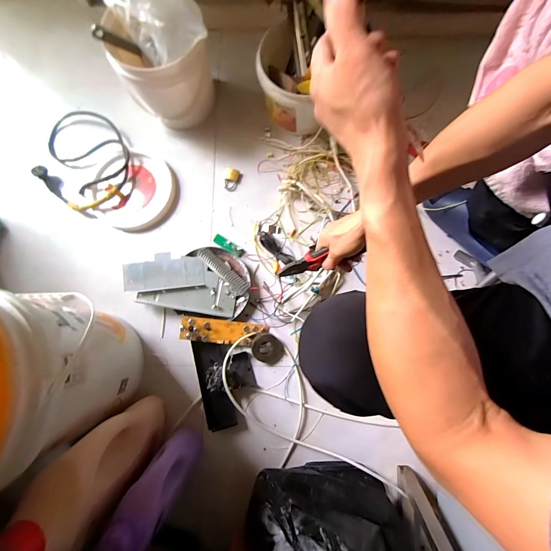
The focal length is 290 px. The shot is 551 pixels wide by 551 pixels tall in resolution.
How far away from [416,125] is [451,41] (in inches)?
10.40

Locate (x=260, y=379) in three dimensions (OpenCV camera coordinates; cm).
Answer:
(-3.7, 24.9, 69.2)

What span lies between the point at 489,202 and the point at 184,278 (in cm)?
68.0

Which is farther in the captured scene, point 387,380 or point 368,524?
point 368,524

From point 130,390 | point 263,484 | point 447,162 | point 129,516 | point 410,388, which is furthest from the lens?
point 130,390

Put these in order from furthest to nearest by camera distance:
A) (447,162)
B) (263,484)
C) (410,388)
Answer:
(263,484)
(447,162)
(410,388)

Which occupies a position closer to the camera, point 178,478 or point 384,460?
point 178,478

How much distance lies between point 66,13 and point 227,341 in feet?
3.816

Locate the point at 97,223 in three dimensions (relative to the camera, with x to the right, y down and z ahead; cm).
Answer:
(-46.9, -13.6, 76.2)

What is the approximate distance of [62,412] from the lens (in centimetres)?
44.6

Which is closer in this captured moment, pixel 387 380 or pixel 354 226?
pixel 387 380

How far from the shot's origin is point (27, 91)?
110.1cm

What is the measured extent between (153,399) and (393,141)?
693 millimetres

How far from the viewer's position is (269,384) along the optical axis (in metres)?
0.691

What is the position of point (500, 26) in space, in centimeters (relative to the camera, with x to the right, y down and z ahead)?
(33.3, -36.8, 42.7)

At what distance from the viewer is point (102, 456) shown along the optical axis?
0.483m

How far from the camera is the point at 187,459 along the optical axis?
1.904 ft

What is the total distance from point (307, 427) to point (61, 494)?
46.4cm

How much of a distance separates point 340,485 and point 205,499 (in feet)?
1.056

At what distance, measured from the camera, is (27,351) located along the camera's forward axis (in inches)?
15.09

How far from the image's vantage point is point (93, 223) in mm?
762

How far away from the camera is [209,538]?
640mm

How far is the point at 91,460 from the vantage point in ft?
1.503
